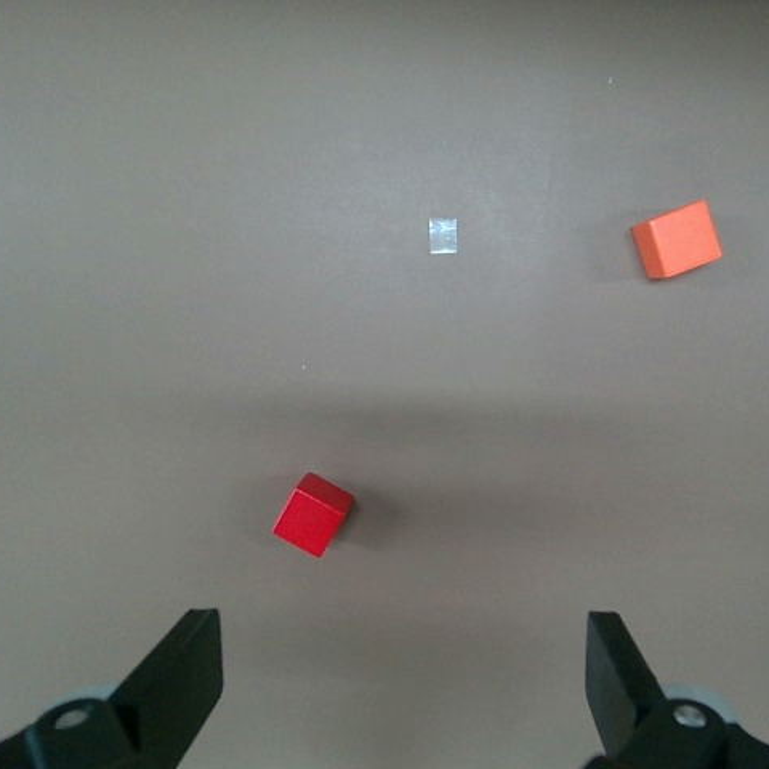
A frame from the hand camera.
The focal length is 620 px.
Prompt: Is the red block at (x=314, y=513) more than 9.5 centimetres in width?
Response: No

